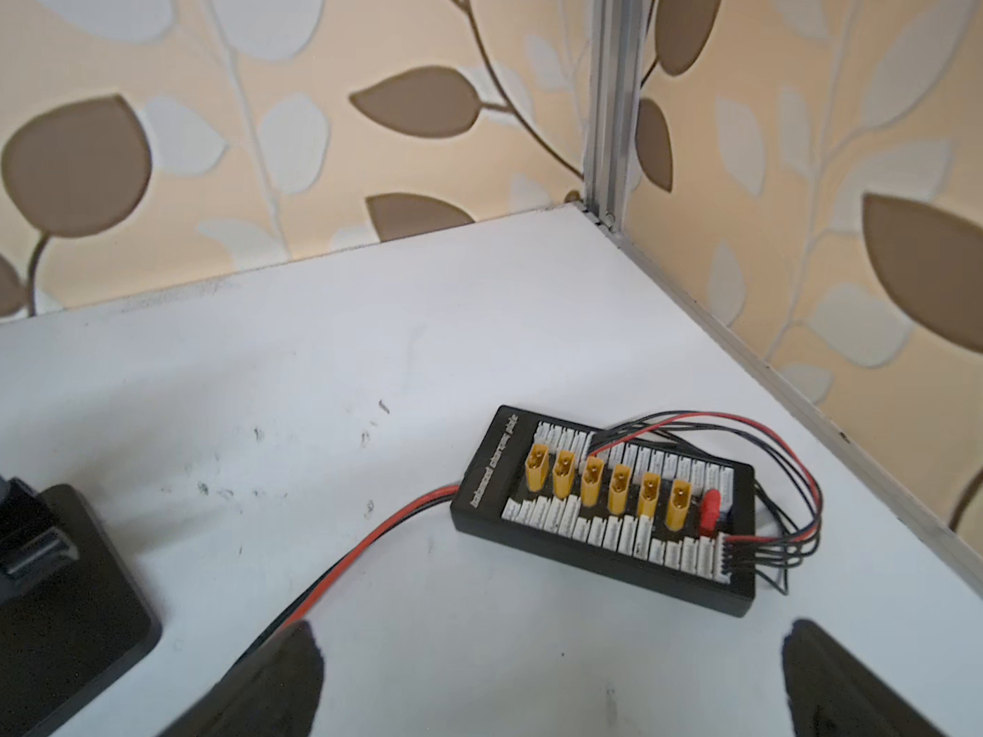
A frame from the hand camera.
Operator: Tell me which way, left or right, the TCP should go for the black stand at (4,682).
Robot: left
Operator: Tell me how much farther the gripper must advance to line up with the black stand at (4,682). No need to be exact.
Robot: 5cm
